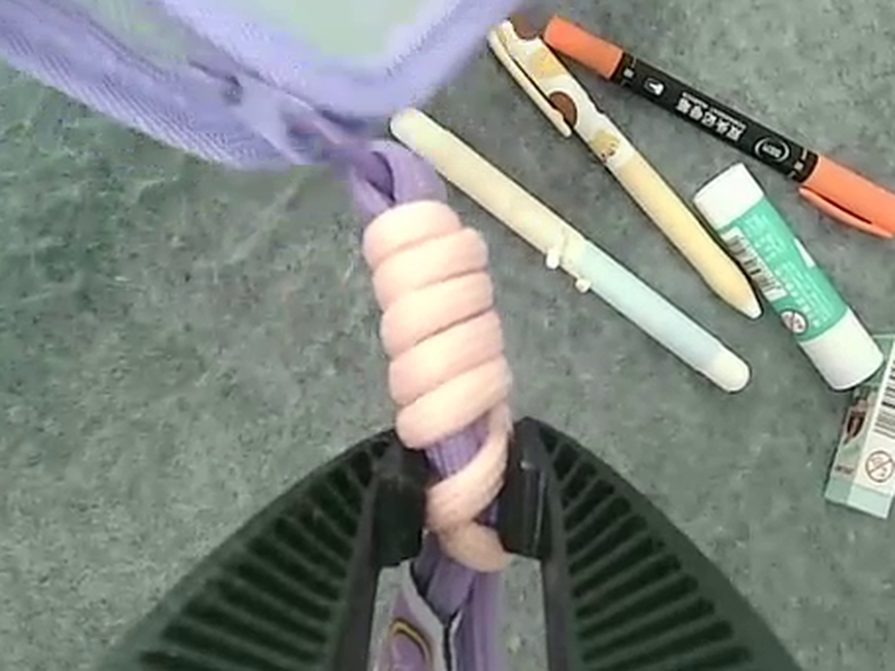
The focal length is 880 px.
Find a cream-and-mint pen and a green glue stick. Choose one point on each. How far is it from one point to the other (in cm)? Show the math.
Cream-and-mint pen: pixel (560, 248), depth ≈ 27.6 cm
Green glue stick: pixel (786, 277), depth ≈ 28.4 cm
Gap across the image ≈ 7.3 cm
Depth gap = 28.4 - 27.6 = 0.8 cm
Total distance = √(gap across the image² + depth gap²) = √(7.3² + 0.8²) = 7.3 cm
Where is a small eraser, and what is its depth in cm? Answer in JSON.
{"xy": [882, 426], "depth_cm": 28.8}
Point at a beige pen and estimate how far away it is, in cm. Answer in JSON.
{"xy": [629, 169], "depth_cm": 28.4}
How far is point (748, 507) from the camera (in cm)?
29.1
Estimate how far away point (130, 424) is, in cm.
26.1
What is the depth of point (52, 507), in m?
0.256
